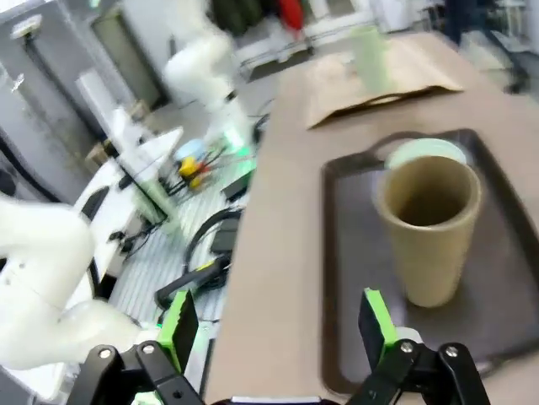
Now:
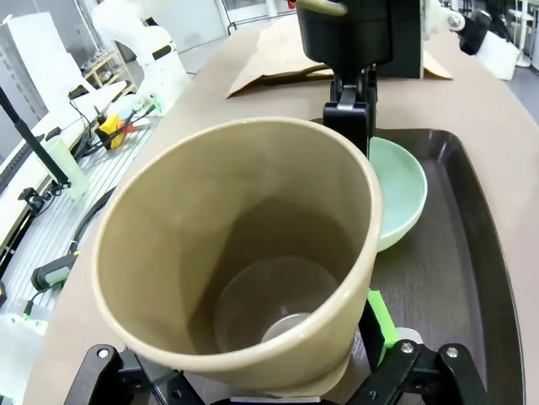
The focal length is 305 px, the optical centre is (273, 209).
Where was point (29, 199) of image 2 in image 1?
[120, 241]
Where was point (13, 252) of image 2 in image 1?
[111, 288]
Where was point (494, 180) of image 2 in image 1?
[506, 152]
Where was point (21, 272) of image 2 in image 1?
[128, 303]
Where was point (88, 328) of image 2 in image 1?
[272, 297]
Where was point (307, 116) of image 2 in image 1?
[377, 136]
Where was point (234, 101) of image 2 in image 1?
[315, 132]
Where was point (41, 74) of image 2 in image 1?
[115, 127]
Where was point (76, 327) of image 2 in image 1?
[258, 301]
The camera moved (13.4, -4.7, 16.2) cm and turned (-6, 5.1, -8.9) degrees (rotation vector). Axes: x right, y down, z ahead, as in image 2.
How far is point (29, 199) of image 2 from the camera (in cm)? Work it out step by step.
Match in image 1: (120, 241)
Lens distortion: too large to triangulate
Depth ≈ 66.0 cm
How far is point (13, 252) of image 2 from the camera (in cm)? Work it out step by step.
Match in image 1: (111, 288)
Lens distortion: too large to triangulate
Depth ≈ 61.9 cm
